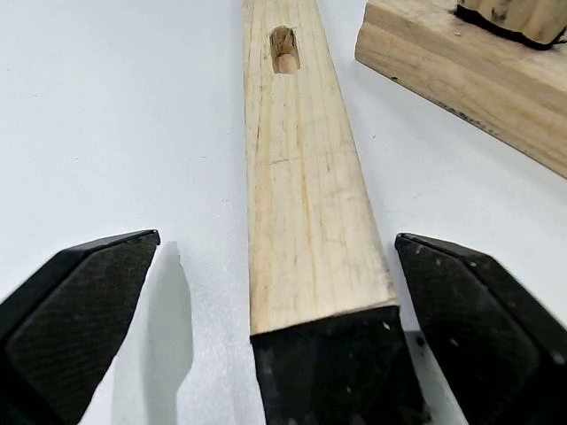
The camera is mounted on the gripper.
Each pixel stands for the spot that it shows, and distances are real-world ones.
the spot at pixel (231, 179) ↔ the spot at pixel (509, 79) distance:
12 cm
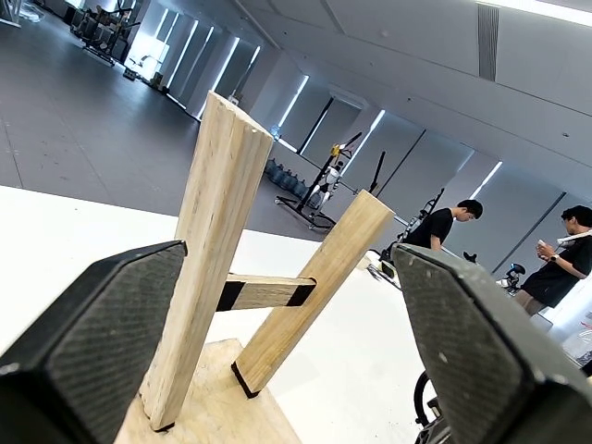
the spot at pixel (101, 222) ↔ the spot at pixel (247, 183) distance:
36 cm
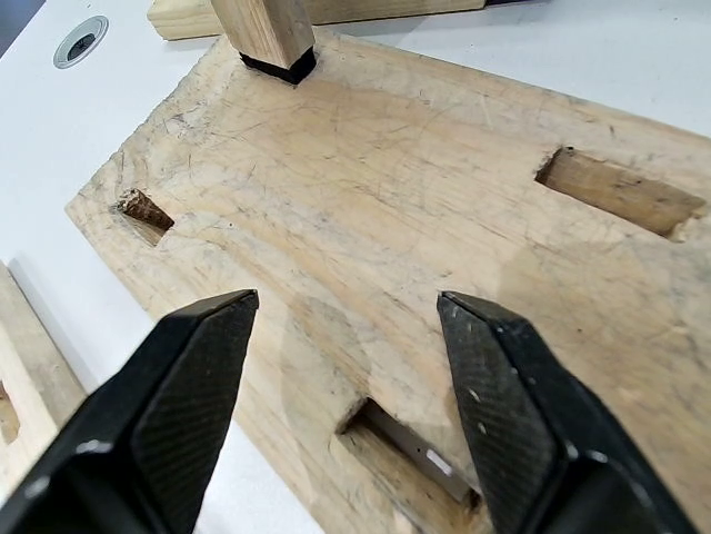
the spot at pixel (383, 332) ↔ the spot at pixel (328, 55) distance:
13 cm
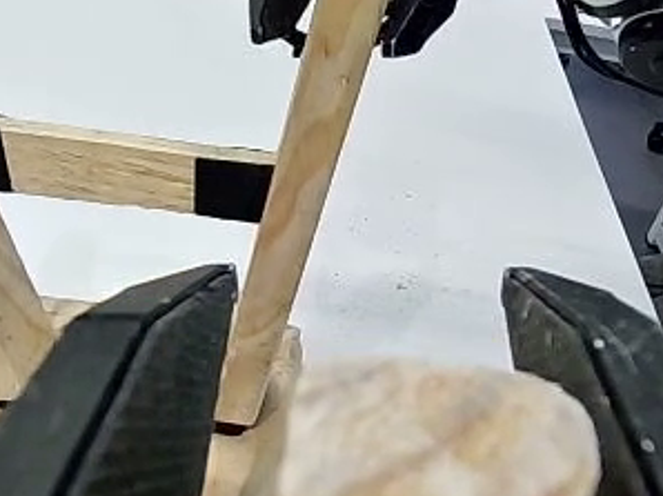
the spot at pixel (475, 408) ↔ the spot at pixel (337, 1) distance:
14 cm
